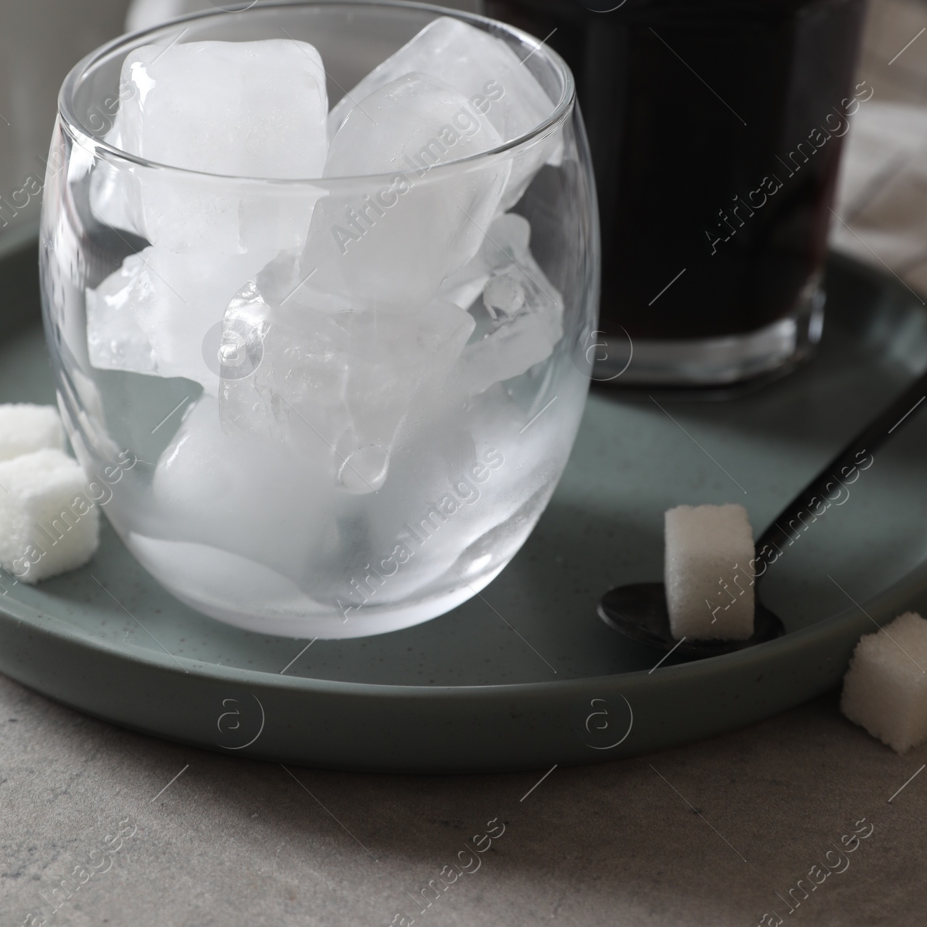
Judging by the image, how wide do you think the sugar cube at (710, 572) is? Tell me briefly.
Somewhere near 1.4 cm.
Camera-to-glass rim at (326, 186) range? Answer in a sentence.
The depth is 34.2 cm.
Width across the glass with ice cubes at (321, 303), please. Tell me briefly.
About 8.2 cm, judging by the image.
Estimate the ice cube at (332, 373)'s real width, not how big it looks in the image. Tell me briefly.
Just about 3.3 cm.
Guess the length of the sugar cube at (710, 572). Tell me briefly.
About 2.1 cm, I think.
